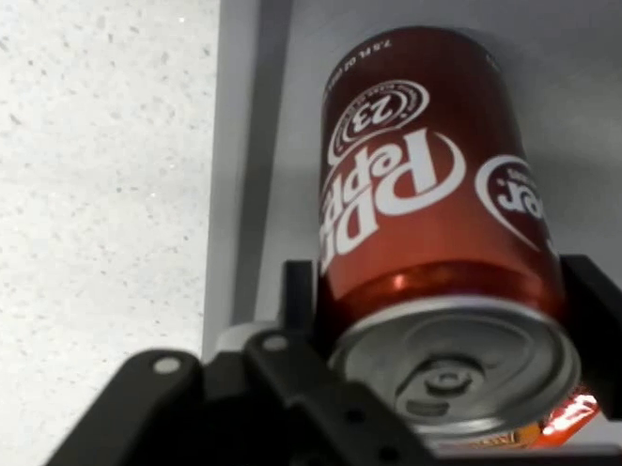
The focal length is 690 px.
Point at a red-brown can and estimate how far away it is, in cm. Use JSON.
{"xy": [443, 300], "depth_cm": 13.1}
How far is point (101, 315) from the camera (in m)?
0.307
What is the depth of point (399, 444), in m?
0.087
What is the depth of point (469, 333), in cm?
13.6
